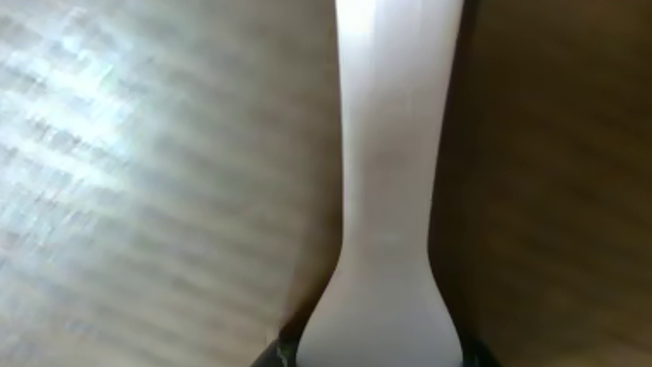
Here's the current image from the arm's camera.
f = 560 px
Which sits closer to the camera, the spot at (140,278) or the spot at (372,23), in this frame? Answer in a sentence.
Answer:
Of the spot at (372,23) and the spot at (140,278), the one nearer the lens is the spot at (372,23).
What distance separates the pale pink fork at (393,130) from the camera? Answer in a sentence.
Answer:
Looking through the camera, the pale pink fork at (393,130) is about 0.076 m away.
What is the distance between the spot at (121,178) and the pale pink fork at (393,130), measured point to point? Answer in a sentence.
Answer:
Going straight from the spot at (121,178) to the pale pink fork at (393,130) covers 0.040 m.
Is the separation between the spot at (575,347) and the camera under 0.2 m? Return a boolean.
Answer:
True
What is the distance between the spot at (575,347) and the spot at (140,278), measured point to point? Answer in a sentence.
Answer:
Measured in 3D, the distance from the spot at (575,347) to the spot at (140,278) is 0.074 m.
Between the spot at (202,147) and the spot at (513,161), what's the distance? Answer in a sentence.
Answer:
From the spot at (202,147) to the spot at (513,161) it is 0.045 m.
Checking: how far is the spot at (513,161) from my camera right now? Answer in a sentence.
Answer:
The camera's distance to the spot at (513,161) comes out to 0.079 m.
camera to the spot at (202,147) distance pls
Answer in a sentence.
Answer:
The range from the camera to the spot at (202,147) is 0.081 m.
